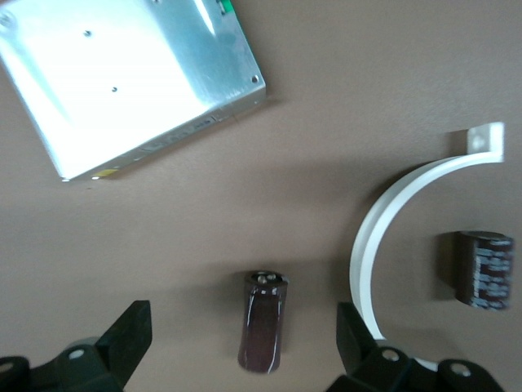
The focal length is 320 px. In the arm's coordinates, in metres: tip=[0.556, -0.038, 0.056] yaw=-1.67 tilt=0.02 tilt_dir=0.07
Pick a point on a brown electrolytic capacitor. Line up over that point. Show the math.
Brown electrolytic capacitor: at (265, 286)
Going straight down, the gripper lands at: (247, 291)
Offset right in the picture ≈ 0.012 m
Offset up in the picture ≈ 0.004 m
Picture right, in the arm's axes = (cos(yaw), sin(yaw)) = (cos(-1.67), sin(-1.67)) = (-0.099, -0.995)
Picture up, in the arm's axes = (-sin(yaw), cos(yaw)) = (0.995, -0.099)
Move = offset right · picture right + offset up · picture up = 0.012 · (-0.099, -0.995) + 0.004 · (0.995, -0.099) = (0.003, -0.012) m
New position = tip + move = (0.556, -0.038) + (0.003, -0.012) = (0.559, -0.050) m
Distance to move = √(0.003² + (-0.012)²) = 0.012 m
Already lined up (within 0.02 m)? 0.012 < 0.02, so yes
